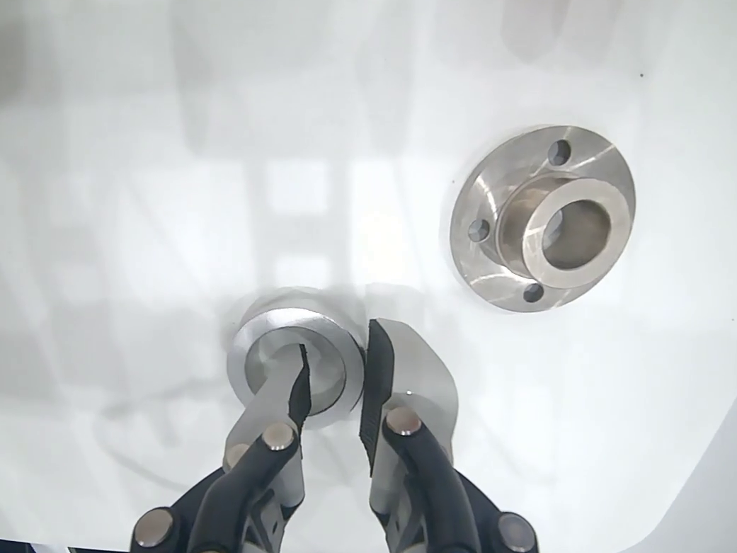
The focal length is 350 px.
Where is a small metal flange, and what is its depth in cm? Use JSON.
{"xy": [544, 214], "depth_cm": 9.2}
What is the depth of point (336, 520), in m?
0.179
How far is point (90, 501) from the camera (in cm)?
17.9
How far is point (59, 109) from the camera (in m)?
0.103
